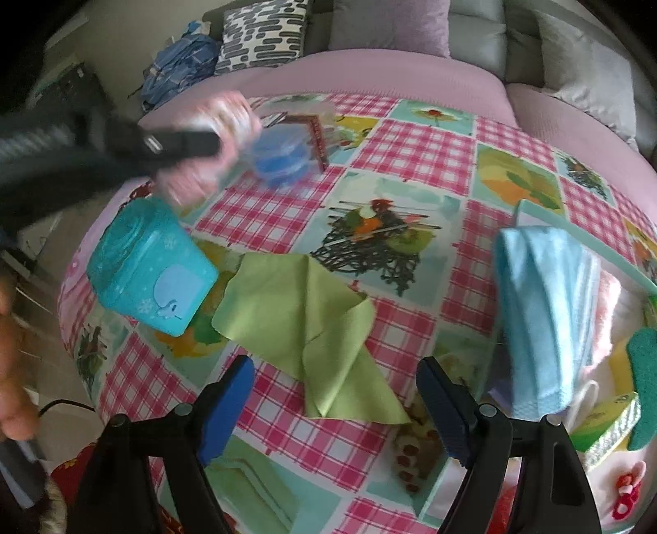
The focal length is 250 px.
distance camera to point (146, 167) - 7.1 cm
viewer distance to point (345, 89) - 36.4 cm
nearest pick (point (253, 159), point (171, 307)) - Point (171, 307)
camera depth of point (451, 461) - 11.0 cm
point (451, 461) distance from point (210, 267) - 22.1 cm
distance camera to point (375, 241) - 19.1 cm
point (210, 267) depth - 18.8 cm
